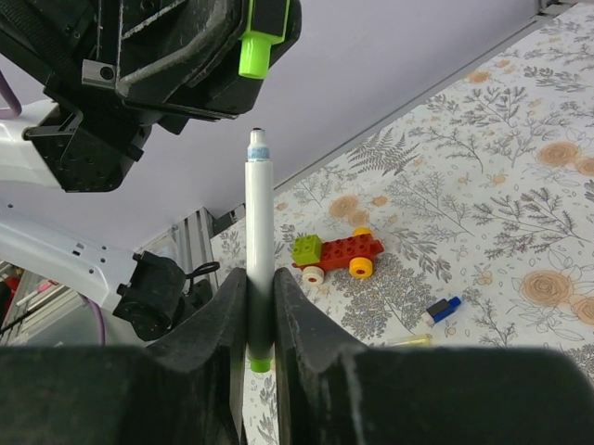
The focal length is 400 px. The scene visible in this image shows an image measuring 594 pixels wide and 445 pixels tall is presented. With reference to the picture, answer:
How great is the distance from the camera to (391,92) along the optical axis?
77.1 centimetres

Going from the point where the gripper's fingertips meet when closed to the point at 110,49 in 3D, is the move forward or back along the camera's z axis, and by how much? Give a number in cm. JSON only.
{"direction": "forward", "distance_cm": 3.1}

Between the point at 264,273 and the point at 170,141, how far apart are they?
638 mm

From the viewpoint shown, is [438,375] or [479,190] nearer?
[438,375]

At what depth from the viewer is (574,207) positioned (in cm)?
43.4

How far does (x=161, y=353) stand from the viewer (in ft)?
0.230

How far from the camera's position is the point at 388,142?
2.147 ft

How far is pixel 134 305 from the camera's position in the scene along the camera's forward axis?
17.40 inches

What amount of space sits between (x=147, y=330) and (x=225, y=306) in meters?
0.414

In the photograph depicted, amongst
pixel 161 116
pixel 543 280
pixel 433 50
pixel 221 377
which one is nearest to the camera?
pixel 221 377

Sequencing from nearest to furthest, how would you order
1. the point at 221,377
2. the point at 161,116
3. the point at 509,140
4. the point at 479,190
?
the point at 221,377, the point at 161,116, the point at 479,190, the point at 509,140

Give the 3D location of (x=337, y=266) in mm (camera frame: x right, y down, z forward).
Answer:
(49, 55, 510)

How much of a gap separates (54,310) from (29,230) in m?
0.509

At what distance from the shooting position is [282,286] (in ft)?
0.394

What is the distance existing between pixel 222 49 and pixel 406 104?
672mm

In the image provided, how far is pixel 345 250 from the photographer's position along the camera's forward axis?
1.641ft

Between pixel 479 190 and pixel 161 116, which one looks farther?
pixel 479 190

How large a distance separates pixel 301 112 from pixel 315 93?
0.042m

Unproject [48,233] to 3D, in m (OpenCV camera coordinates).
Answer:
(-0.275, 0.012, 0.420)

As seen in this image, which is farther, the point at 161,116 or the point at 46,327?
the point at 46,327

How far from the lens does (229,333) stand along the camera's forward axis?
0.085m

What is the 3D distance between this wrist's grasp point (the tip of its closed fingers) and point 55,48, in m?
0.200

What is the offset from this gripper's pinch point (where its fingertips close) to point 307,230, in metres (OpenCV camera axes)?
(0.028, -0.008, 0.454)

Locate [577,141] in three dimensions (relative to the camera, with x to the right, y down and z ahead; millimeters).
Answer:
(320, -93, 486)

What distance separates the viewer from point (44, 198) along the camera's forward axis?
70.1 centimetres

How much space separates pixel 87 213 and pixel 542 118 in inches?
29.53

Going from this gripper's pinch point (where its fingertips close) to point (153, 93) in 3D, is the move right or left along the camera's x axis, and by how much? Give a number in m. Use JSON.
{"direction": "left", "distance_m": 0.047}
